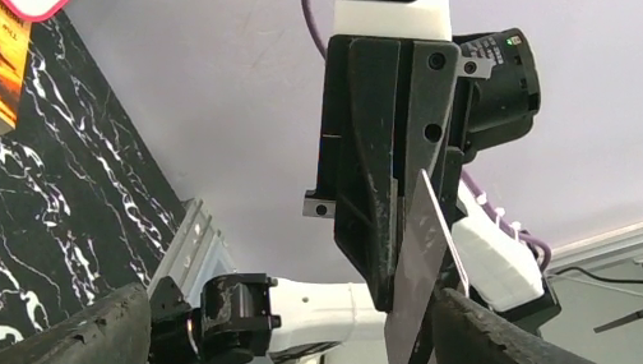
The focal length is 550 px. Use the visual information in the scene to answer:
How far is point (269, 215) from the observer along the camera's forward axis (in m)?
0.851

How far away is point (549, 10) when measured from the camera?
0.694 metres

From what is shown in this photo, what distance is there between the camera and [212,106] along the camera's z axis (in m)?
0.764

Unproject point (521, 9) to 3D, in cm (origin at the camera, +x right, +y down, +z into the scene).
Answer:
(24.1, -20.8, 69.5)

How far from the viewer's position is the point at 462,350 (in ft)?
0.372

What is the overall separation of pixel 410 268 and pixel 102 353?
11.1cm

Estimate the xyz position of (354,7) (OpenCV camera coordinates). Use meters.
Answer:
(0.015, -0.084, 0.274)

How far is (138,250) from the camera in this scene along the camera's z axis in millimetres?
641

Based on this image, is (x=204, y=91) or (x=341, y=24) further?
(x=204, y=91)

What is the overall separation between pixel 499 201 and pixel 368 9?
61.3cm

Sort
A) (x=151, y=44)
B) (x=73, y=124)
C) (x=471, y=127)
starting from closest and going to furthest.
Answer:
(x=471, y=127)
(x=73, y=124)
(x=151, y=44)

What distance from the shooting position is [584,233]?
849mm

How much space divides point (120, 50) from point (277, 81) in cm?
21.0

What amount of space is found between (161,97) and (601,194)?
0.643m

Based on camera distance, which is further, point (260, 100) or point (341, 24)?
point (260, 100)

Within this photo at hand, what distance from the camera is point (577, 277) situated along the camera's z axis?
792 mm

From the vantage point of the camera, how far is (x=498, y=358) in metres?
0.094

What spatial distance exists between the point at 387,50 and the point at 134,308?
17.5 cm

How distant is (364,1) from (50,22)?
506mm

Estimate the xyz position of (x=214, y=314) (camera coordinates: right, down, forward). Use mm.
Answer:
(-104, 130, 528)

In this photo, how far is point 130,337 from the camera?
12.3 centimetres

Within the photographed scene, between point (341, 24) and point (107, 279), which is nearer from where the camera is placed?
point (341, 24)

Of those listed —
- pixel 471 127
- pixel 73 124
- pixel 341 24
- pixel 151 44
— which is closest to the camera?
pixel 341 24
